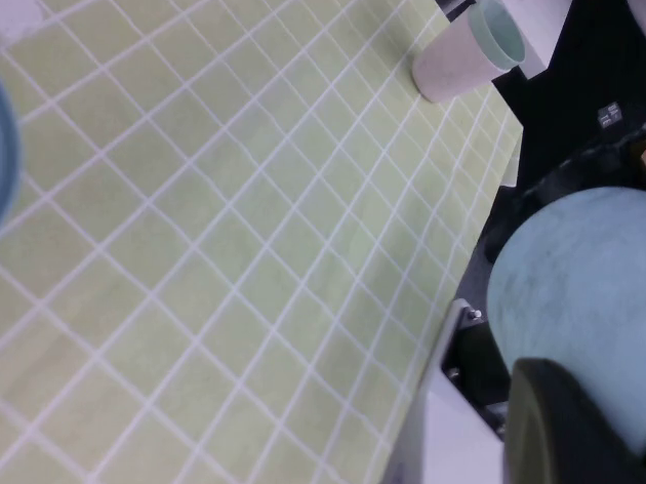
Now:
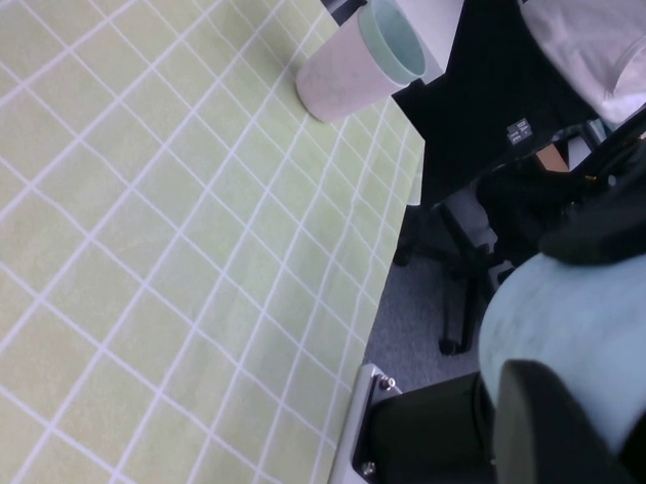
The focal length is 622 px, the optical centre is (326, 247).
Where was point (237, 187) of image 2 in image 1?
[361, 146]
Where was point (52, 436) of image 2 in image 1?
[235, 295]
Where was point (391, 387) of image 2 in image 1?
[477, 317]
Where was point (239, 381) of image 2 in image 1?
[357, 290]
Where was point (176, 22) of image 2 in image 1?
[322, 16]
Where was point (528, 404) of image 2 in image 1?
on the gripper
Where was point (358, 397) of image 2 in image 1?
[449, 322]
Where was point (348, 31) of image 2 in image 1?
[458, 25]
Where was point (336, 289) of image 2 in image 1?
[436, 237]
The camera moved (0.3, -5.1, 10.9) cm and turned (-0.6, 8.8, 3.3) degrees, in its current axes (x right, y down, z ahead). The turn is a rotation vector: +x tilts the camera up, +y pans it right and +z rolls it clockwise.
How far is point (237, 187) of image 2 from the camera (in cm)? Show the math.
Match in image 1: (361, 146)
Lens distortion: small
With the camera's turn undone = (361, 146) rotated by (0.6, -8.8, -3.3) degrees = (259, 140)
Parallax in y = 140 - 187 = -47 px
Pixels from centre = 140 - 247 = -107 px
Depth = (focal length * move down - pixels from centre * move ahead) / parallax = (622 * (-5.1) - (-107) * 10.9) / (-47) = (-3172.2 - (-1166.3)) / (-47) = -2005.9 / (-47) = 42.7 cm
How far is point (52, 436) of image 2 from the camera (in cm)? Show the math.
Match in image 1: (235, 295)
Lens distortion: small
With the camera's turn undone = (235, 295) rotated by (0.6, -8.8, -3.3) degrees = (137, 298)
Parallax in y = 298 - 436 = -138 px
Pixels from centre = 298 - 247 = 51 px
Depth = (focal length * move down - pixels from centre * move ahead) / parallax = (622 * (-5.1) - 51 * 10.9) / (-138) = (-3172.2 - 555.9) / (-138) = -3728.1 / (-138) = 27.0 cm
